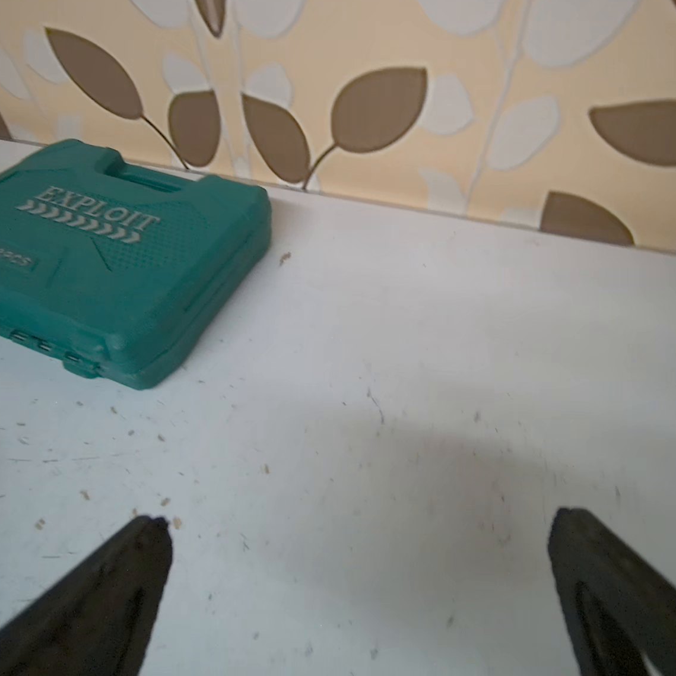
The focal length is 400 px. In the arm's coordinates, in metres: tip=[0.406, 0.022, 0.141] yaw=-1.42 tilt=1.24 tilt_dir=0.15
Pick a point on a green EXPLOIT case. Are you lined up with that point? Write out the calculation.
Green EXPLOIT case: pixel (91, 256)
Spot straight below the gripper: (354, 640)
Gap right in the picture ≈ -0.196 m
Gap up in the picture ≈ 0.206 m
Picture right, in the arm's axes = (cos(yaw), sin(yaw)) = (cos(-1.42), sin(-1.42)) = (0.150, -0.989)
Picture up, in the arm's axes = (-sin(yaw), cos(yaw)) = (0.989, 0.150)
Move = gap right × picture right + gap up × picture up = -0.196 × (0.150, -0.989) + 0.206 × (0.989, 0.150) = (0.174, 0.225) m
New position = tip + move = (0.406, 0.022) + (0.174, 0.225) = (0.580, 0.247) m
Distance to move = √(0.174² + 0.225²) = 0.284 m
Lined up (within 0.02 m)? 0.284 ≥ 0.02, so no
